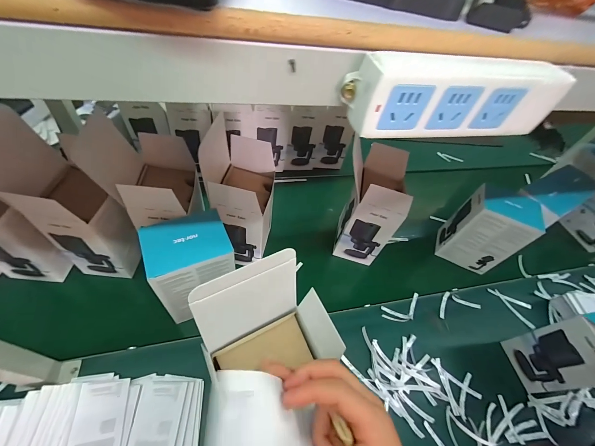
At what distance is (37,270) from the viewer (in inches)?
23.69

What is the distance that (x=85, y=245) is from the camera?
550 millimetres

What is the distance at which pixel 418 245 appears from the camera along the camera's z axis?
95.8 cm

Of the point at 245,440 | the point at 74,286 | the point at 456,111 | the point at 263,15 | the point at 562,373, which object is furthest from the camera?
the point at 74,286

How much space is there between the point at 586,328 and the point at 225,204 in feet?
2.396

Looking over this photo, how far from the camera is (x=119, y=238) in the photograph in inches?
22.70

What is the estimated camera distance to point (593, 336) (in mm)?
483

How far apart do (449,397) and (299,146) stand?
80.4 centimetres

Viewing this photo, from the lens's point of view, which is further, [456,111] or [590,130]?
[590,130]

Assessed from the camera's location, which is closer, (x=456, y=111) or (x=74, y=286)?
(x=456, y=111)

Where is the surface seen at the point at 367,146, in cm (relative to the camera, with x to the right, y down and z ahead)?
(17.9, -19.7, 67.9)

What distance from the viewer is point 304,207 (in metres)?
1.040

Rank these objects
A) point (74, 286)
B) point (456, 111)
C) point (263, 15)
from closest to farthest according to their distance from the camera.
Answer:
point (263, 15), point (456, 111), point (74, 286)

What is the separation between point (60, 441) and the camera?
0.440 meters

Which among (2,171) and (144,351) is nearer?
(2,171)

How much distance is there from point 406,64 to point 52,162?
63.8 cm

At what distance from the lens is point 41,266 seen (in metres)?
0.585

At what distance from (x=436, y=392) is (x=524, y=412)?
209 mm

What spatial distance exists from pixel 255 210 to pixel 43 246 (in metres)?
0.478

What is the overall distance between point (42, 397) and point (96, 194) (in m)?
0.386

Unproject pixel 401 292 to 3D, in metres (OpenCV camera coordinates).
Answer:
(0.403, 0.268, 1.024)

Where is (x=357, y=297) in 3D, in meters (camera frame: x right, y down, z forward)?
(0.248, 0.307, 1.088)

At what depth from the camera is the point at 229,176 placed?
622 mm
